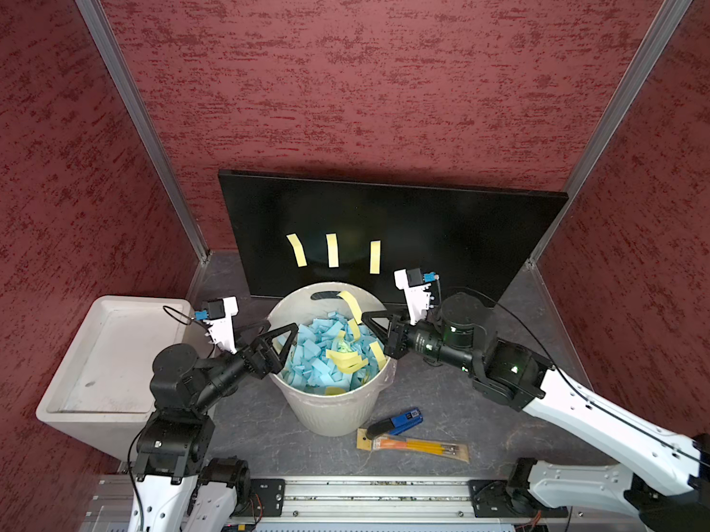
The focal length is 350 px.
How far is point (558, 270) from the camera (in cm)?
112.6
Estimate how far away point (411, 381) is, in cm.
93.6
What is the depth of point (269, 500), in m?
0.746
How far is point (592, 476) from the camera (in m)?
0.546
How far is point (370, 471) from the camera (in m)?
0.794
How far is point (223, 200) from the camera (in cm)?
62.8
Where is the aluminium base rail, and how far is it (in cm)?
(416, 498), 76.7 cm
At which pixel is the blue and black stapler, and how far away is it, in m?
(398, 424), 0.866 m
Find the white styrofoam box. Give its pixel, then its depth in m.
(99, 396), 0.653 m
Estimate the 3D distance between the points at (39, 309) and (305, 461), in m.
0.610
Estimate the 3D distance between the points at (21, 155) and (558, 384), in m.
0.912
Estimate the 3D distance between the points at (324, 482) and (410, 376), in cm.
33.4
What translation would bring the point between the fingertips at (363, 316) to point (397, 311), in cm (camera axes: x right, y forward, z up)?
5.5, -5.5, 1.4
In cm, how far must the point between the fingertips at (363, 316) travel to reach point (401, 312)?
8.4
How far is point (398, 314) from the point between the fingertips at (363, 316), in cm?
8.5
